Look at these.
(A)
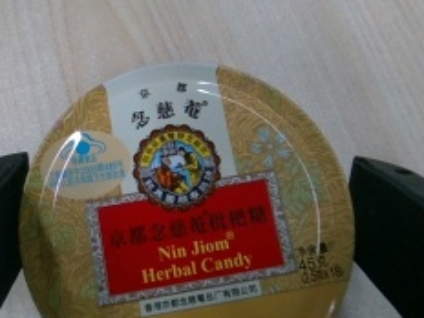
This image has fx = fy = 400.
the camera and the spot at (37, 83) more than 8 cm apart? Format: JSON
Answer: {"result": true}
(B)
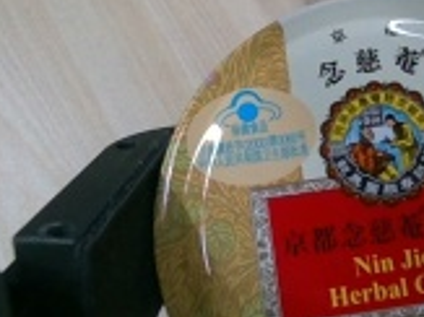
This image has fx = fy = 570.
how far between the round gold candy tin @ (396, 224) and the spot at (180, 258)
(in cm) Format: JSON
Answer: {"result_cm": 3.0}
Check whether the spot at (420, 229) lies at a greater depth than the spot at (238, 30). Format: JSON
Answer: {"result": false}
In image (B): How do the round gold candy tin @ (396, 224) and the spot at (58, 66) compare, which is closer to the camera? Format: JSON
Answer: {"result": "round gold candy tin @ (396, 224)"}
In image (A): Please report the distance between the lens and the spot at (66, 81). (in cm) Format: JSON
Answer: {"result_cm": 10.8}
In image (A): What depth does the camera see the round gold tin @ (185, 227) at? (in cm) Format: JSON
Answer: {"result_cm": 8.4}
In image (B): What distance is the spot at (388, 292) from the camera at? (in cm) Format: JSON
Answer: {"result_cm": 7.4}
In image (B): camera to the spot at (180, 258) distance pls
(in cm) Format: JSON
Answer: {"result_cm": 8.2}
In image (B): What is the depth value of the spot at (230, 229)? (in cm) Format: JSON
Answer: {"result_cm": 7.9}
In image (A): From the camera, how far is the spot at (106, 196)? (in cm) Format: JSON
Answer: {"result_cm": 8.3}
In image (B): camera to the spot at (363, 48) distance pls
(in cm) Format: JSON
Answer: {"result_cm": 7.7}
